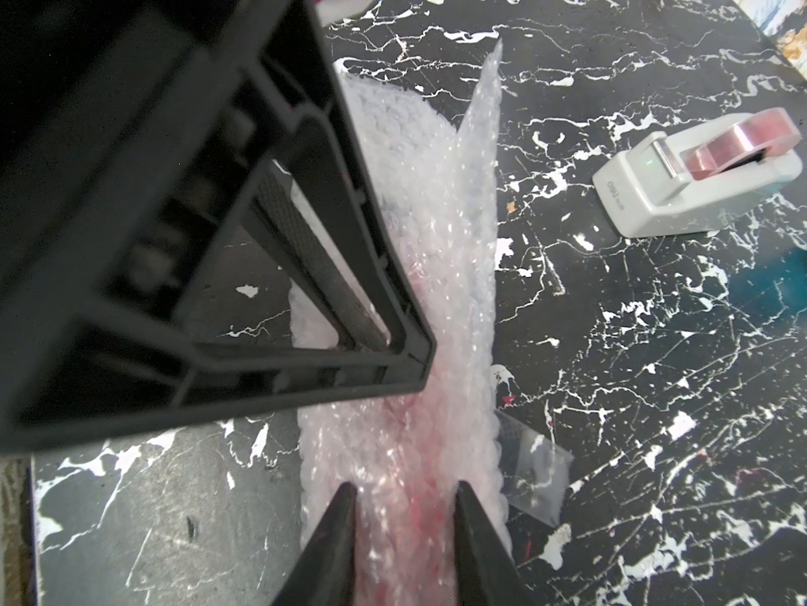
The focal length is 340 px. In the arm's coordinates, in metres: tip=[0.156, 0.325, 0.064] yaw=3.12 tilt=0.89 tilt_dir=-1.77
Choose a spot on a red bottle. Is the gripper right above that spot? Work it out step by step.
Red bottle: at (419, 524)
Going straight down, the gripper lands at: (405, 498)
Offset right in the picture ≈ 0.004 m
Offset up in the picture ≈ -0.006 m
Picture right, in the arm's axes = (cos(yaw), sin(yaw)) = (cos(3.12), sin(3.12)) = (-1.000, 0.022)
Picture up, in the arm's axes = (-sin(yaw), cos(yaw)) = (-0.022, -1.000)
Move = offset right × picture right + offset up × picture up = 0.004 × (-1.000, 0.022) + (-0.006) × (-0.022, -1.000) = (-0.004, 0.006) m
New position = tip + move = (0.156, 0.325) + (-0.004, 0.006) = (0.152, 0.331) m
Distance to move = √((-0.004)² + 0.006²) = 0.007 m
Lined up (within 0.02 m)? 0.007 < 0.02, so yes
